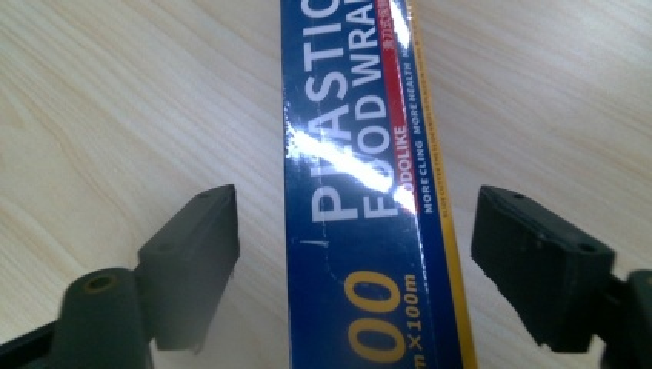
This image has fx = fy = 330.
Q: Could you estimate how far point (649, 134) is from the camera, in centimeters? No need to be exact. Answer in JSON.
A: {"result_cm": 16}
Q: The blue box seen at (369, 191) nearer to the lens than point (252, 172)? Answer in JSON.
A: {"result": true}
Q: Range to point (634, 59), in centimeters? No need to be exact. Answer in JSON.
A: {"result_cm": 17}
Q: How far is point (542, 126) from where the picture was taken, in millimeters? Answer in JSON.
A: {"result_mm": 158}
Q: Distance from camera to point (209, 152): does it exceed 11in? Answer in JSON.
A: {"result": false}
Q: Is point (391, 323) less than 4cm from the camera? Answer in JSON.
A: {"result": false}
